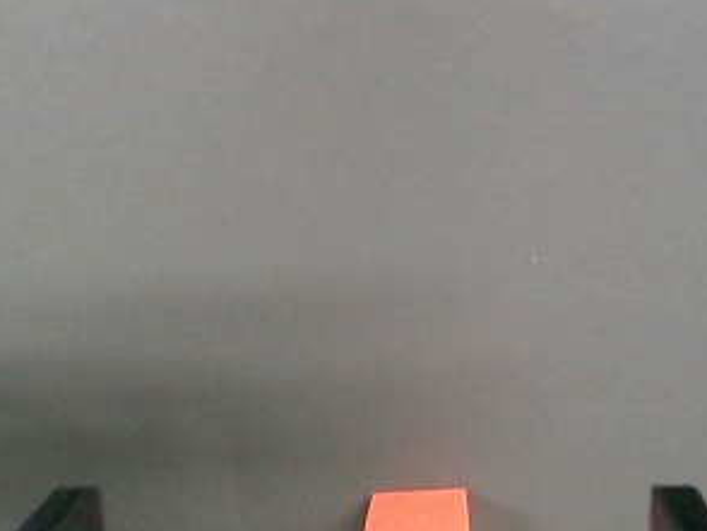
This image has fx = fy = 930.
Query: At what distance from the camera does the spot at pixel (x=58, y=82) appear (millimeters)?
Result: ~564 mm.
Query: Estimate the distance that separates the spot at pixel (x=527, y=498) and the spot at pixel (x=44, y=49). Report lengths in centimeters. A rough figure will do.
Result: ~41 cm.
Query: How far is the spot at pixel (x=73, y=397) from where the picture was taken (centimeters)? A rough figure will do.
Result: ~62 cm.
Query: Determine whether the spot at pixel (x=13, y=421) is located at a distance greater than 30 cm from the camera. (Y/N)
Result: Y.
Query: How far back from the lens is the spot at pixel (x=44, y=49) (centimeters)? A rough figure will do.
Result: ~56 cm.
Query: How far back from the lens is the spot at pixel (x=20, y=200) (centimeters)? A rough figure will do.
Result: ~59 cm.
